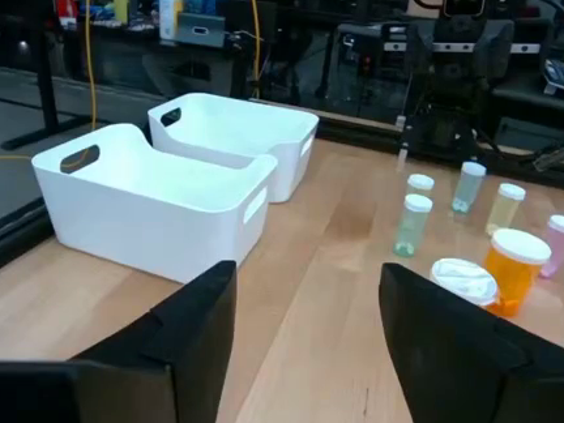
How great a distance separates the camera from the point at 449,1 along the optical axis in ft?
1.644

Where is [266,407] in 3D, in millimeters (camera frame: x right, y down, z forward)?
(-10, 123, 264)

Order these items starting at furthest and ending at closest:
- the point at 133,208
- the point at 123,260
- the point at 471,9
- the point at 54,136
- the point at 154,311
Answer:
the point at 54,136
the point at 471,9
the point at 123,260
the point at 133,208
the point at 154,311

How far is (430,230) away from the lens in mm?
490

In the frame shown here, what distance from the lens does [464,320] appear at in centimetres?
7.4

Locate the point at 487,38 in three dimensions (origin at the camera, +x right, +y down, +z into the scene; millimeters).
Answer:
(230, -194, 475)

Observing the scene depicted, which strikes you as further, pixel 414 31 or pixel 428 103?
pixel 428 103

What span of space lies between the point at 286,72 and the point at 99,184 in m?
2.494

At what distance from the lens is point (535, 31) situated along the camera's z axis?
1.592ft

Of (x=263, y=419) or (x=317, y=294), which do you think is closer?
(x=263, y=419)

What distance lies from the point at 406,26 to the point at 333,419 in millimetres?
466

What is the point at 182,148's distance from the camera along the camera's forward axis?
1.648 feet

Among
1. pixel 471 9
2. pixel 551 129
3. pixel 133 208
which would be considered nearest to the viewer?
pixel 133 208

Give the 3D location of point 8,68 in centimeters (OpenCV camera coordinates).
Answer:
(-231.9, -121.2, 348.6)

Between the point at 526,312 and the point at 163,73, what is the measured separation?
2.756 metres

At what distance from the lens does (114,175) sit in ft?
1.491

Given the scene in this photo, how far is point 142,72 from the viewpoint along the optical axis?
309.1 cm

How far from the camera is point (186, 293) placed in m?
0.084

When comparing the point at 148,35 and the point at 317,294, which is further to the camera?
the point at 148,35

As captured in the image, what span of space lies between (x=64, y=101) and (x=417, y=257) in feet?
10.912

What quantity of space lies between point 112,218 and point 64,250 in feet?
0.247

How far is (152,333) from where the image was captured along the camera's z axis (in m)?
0.067

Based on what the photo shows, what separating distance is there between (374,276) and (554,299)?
0.560 feet
